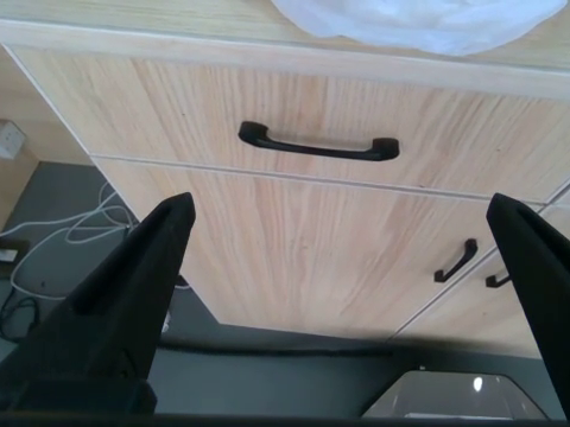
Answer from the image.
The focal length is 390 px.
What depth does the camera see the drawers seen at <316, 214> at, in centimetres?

43.4cm.

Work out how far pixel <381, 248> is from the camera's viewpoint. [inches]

19.3in.

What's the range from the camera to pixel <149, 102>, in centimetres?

31.2cm.

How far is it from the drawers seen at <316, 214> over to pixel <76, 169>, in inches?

40.9in.

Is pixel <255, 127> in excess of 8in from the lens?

Yes.

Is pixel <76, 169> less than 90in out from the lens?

Yes.

